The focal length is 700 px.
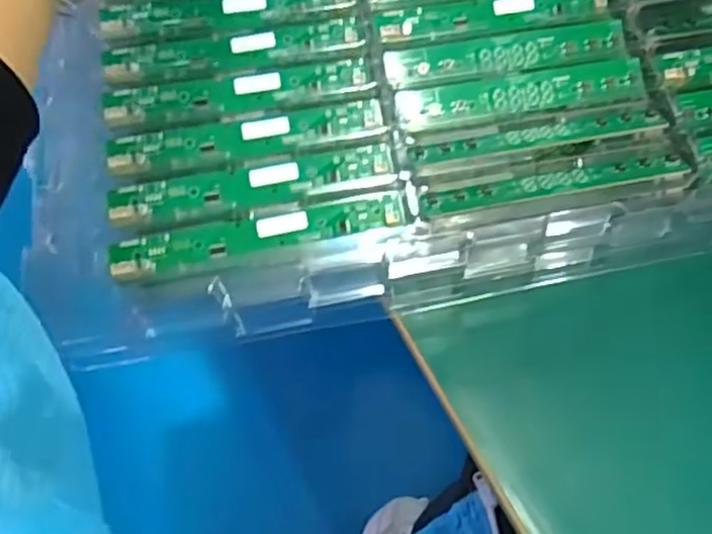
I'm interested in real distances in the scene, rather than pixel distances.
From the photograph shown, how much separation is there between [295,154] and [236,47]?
10.3 cm

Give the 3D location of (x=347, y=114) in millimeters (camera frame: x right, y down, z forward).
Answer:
(-3, -104, 473)

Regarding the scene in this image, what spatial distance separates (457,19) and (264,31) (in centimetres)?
14.1

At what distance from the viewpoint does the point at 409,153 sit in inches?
17.86

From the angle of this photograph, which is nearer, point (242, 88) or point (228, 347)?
point (242, 88)

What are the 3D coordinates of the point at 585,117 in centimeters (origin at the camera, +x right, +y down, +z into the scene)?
(16.0, -10.4, 46.7)

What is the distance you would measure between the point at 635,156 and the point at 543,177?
6.7 centimetres

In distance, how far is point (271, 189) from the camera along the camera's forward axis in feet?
1.487

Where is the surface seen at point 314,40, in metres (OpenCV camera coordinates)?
(-0.027, -0.162, 0.501)

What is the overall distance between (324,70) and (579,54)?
184 mm

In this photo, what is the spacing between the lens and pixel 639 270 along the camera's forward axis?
0.487 metres

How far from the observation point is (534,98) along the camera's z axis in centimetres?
47.4

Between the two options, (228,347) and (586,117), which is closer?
(586,117)

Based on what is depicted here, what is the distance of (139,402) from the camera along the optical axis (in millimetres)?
1151

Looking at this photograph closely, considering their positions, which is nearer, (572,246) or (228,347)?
(572,246)

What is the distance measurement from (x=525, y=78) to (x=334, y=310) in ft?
0.687

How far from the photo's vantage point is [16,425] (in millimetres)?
250

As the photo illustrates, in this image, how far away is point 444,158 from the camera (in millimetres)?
455

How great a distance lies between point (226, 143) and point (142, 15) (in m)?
0.127

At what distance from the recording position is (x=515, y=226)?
442mm

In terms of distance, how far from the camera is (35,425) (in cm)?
26.6
